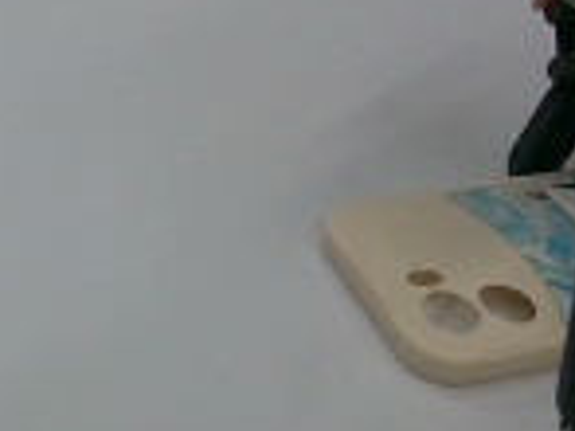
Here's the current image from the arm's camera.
Input: distance camera the point at (166, 311)
Output: About 27.9cm.
Input: State how much farther from the camera the point at (389, 119) is than the point at (232, 268).
Output: About 10.1cm.
Input: What's the depth to the point at (99, 60)?
Output: About 40.4cm.
Input: What distance separates the point at (389, 119) from the point at (166, 311)?
Output: About 16.8cm.
Input: The point at (232, 268) from the point at (99, 60), distance?
Output: About 15.6cm.
Input: Report the depth value at the point at (479, 170).
Output: About 38.2cm.
Input: Give me the depth of the point at (146, 186).
Output: About 33.2cm.
Input: Please verify whether the lens is less than 50cm from the point at (279, 213).
Output: Yes.
